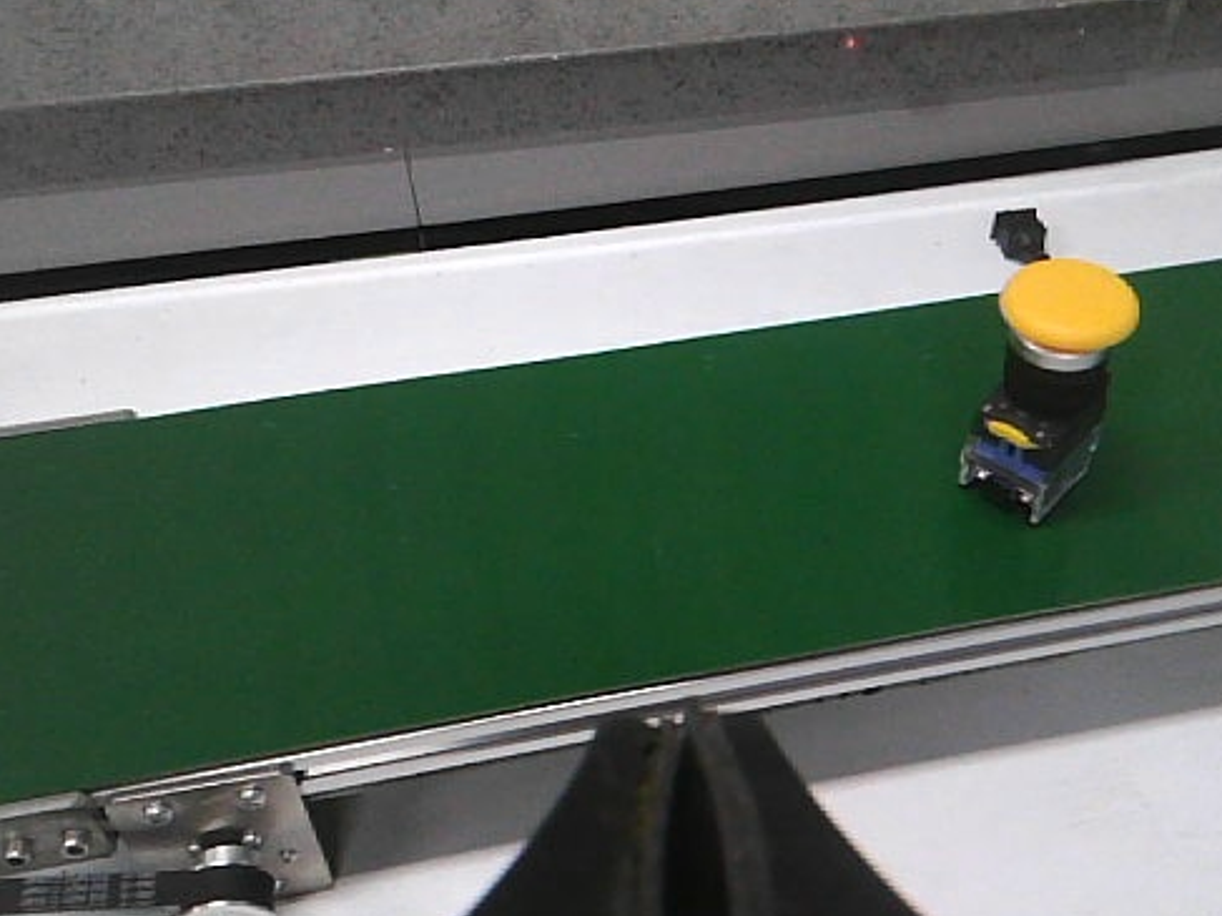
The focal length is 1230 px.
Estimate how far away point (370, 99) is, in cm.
54.4
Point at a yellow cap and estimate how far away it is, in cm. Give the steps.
Position in the image: (1060, 304)
Edge pixels: (1002, 306), (1137, 306)
Size in the image = 1137 - 1002 = 135 px
True size: about 3.6 cm
Distance = focal length * true size / size in the image = 1230 * 3.6 / 135 = 32.8 cm
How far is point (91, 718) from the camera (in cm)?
34.5
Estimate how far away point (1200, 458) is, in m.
0.406
